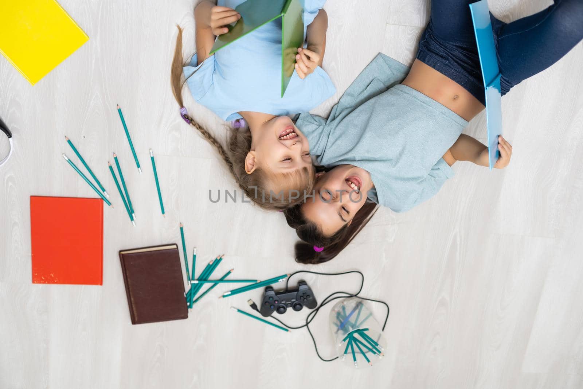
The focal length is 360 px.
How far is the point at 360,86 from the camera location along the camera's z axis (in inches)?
43.7

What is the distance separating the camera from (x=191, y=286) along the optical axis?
114cm

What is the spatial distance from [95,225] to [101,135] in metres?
0.27

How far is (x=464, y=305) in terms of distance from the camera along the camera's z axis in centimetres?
122

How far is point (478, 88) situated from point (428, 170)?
263 millimetres

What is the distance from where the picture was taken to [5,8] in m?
1.01

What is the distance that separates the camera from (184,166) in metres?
1.12

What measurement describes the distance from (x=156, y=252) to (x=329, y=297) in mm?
572

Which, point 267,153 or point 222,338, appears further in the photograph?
point 222,338

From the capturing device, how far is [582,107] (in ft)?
3.72

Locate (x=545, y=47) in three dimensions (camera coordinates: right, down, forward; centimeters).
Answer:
(63, -37, 90)

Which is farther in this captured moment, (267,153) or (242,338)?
(242,338)

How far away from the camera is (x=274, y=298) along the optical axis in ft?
3.69

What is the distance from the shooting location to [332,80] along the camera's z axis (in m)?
1.12

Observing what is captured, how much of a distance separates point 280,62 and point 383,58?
13.3 inches

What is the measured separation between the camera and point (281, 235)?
116 cm

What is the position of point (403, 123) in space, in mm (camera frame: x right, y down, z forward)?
(317, -201, 1020)

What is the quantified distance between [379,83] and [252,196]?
1.71 ft

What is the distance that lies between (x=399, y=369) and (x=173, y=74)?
47.1 inches

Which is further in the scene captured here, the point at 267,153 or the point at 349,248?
the point at 349,248

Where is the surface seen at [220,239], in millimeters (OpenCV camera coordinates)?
(-227, 143, 1152)
